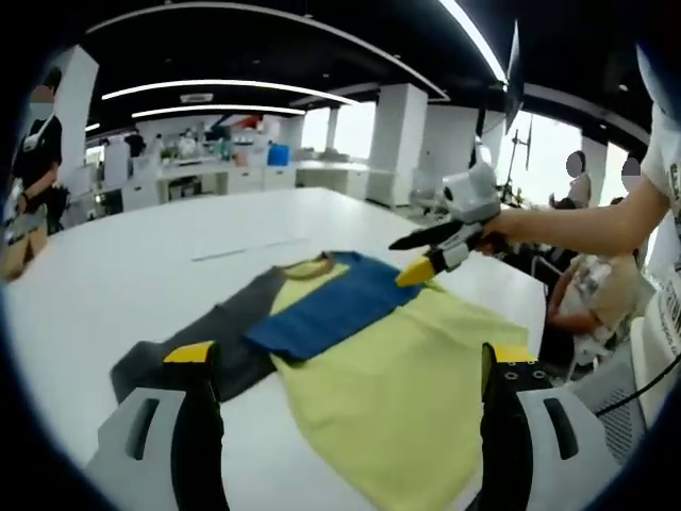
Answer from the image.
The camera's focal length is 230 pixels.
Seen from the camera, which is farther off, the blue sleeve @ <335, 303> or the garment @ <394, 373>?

The blue sleeve.

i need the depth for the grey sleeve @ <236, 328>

Roughly 10.3 in.

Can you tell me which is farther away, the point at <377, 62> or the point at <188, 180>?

The point at <188, 180>.

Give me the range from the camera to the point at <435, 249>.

Roughly 10.6 in.

